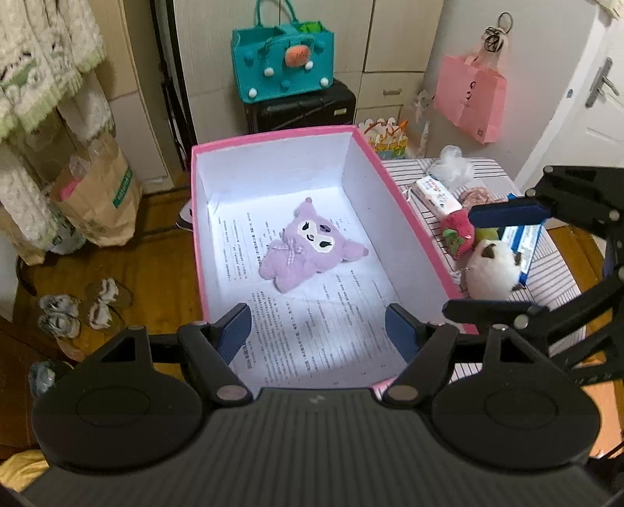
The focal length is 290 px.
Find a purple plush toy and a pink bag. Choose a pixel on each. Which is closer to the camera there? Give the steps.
Purple plush toy: at (312, 247), depth ≈ 32.6 cm
Pink bag: at (471, 94), depth ≈ 86.2 cm
Depths: 32.6 < 86.2
Answer: purple plush toy
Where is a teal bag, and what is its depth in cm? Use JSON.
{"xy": [289, 59], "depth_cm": 69.1}
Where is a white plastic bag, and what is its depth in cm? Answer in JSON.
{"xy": [453, 171], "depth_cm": 43.3}
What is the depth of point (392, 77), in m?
1.11
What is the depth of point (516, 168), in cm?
83.7
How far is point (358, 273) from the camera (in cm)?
35.1
